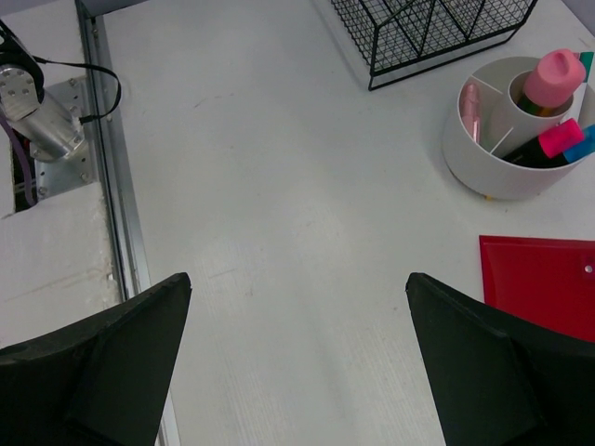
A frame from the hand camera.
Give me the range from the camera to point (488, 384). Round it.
3 inches
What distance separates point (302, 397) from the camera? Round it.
15 inches
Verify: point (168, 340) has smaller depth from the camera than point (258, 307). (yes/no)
Yes
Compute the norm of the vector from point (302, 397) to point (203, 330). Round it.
5 inches
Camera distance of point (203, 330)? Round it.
17 inches
